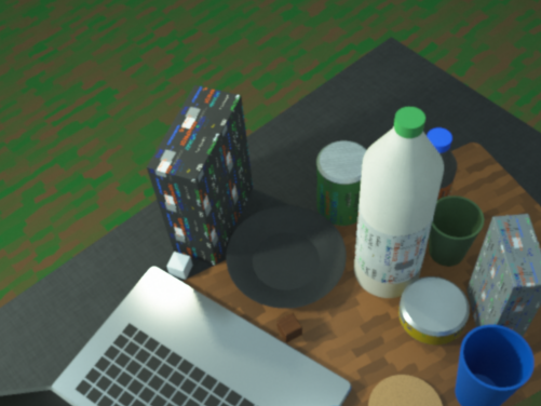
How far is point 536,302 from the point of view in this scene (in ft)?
2.62

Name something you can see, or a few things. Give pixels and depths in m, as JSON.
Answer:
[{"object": "block", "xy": [179, 266], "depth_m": 0.978}, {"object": "plate", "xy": [285, 257], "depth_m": 1.001}, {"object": "bottle", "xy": [396, 205], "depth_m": 0.786}, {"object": "can", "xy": [433, 310], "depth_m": 0.909}]

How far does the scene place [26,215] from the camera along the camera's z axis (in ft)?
6.83

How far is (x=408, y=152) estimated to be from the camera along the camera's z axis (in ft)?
2.45

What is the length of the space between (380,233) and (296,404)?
235 millimetres

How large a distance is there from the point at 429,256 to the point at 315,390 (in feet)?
0.84

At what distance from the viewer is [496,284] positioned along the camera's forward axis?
828mm

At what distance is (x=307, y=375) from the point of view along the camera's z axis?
891mm

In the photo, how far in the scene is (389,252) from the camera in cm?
86.6

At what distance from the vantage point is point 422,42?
2.40 metres

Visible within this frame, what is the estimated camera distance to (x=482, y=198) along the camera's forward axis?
3.432 feet

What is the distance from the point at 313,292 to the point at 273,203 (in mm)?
169

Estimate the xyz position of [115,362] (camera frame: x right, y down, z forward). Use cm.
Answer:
(-20.4, 20.9, 91.3)

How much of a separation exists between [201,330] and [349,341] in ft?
0.64

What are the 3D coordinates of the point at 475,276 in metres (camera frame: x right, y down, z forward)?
(0.259, 0.094, 0.911)
